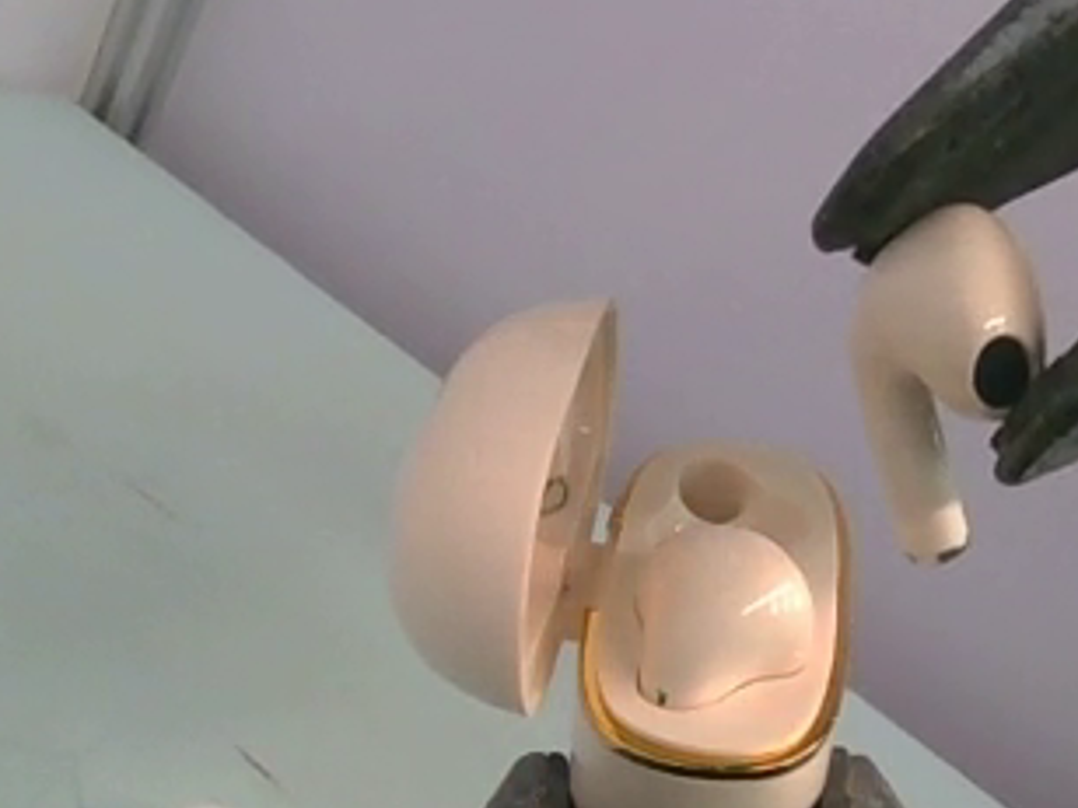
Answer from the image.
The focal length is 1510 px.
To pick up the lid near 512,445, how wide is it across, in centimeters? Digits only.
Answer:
1.7
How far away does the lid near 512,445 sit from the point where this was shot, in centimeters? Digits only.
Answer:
12.1
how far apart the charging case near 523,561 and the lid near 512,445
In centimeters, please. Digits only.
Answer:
1.1
